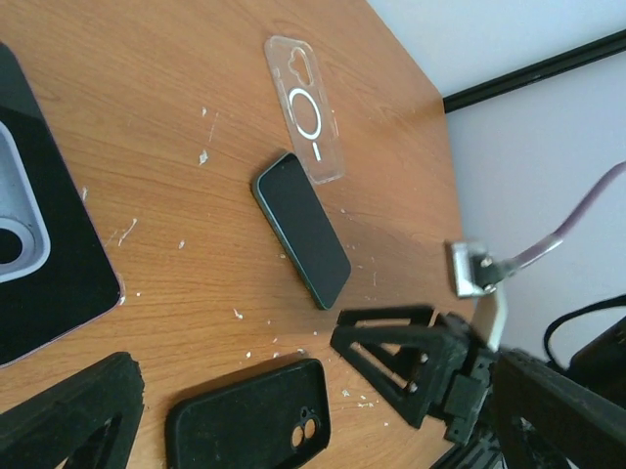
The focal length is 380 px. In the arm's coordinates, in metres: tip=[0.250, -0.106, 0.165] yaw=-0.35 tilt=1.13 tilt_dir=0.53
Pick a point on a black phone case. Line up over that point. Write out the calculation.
Black phone case: at (240, 424)
Going straight down, the gripper lands at: (53, 371)
Gap right in the picture ~ 0.123 m
Gap up in the picture ~ -0.035 m
Picture right, in the arm's axes = (cos(yaw), sin(yaw)) = (cos(-0.35), sin(-0.35)) = (0.939, -0.343)
Picture up, in the arm's axes = (-sin(yaw), cos(yaw)) = (0.343, 0.939)
Move = gap right * picture right + gap up * picture up = 0.123 * (0.939, -0.343) + (-0.035) * (0.343, 0.939) = (0.103, -0.075) m
Target = tip + move = (0.250, -0.106) + (0.103, -0.075) = (0.353, -0.181) m
Length of the move = sqrt(0.103**2 + (-0.075)**2) = 0.127 m
Lined up already (within 0.02 m)? 0.127 >= 0.02, so no
